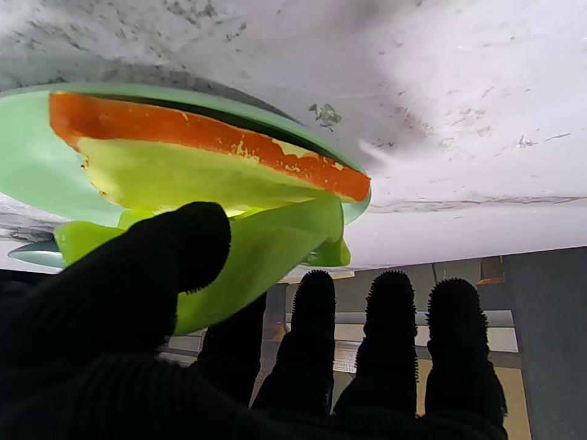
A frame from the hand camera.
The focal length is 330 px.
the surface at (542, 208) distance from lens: 218 mm
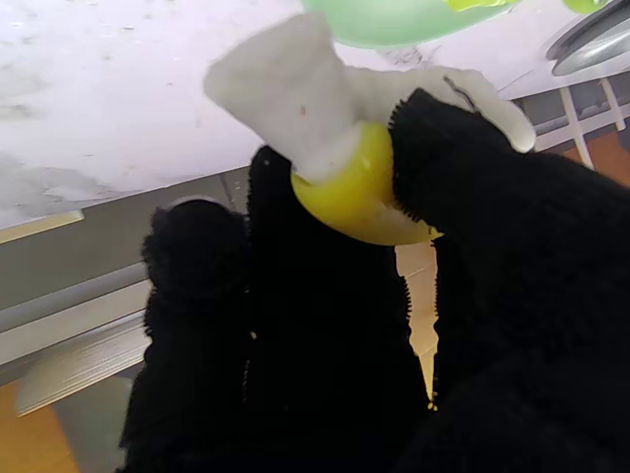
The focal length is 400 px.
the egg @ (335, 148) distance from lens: 82 mm
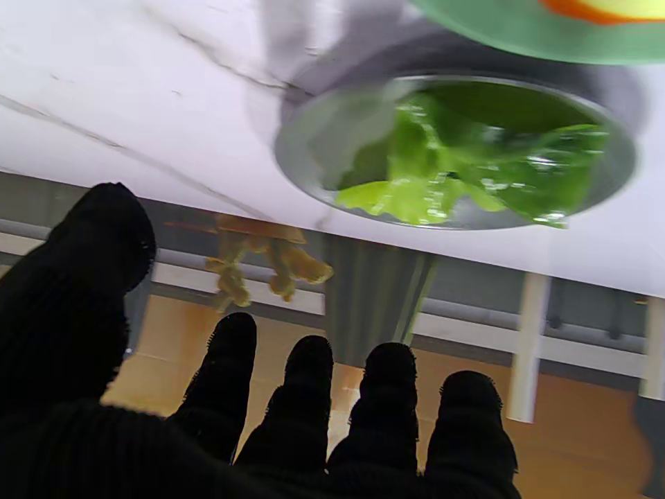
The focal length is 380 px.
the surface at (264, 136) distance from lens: 251 mm
